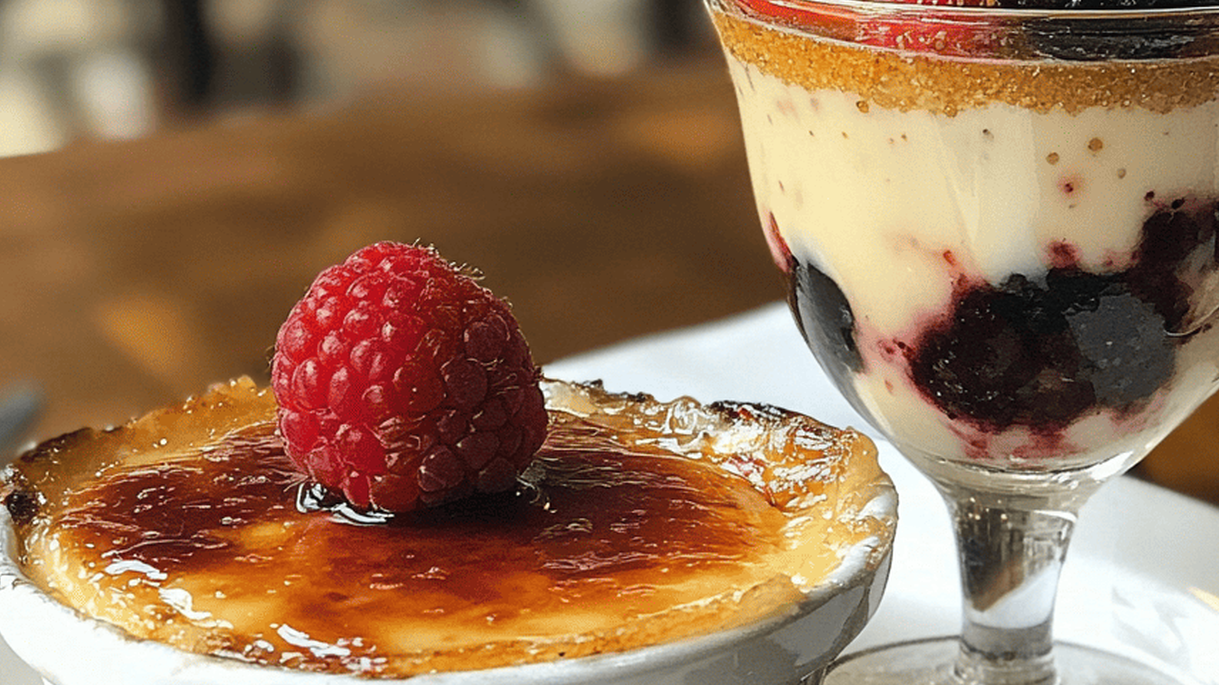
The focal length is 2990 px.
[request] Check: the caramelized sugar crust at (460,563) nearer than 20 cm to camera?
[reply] No.
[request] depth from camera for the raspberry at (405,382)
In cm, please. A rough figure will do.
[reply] It's 29 cm away.
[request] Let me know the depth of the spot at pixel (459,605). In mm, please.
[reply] It's about 288 mm away.
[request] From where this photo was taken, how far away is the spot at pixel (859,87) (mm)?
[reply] I'd say 304 mm.
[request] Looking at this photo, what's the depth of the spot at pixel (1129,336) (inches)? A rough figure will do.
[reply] Depth: 12 in.
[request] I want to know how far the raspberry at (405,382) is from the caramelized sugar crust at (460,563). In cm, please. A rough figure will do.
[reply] Roughly 2 cm in a straight line.
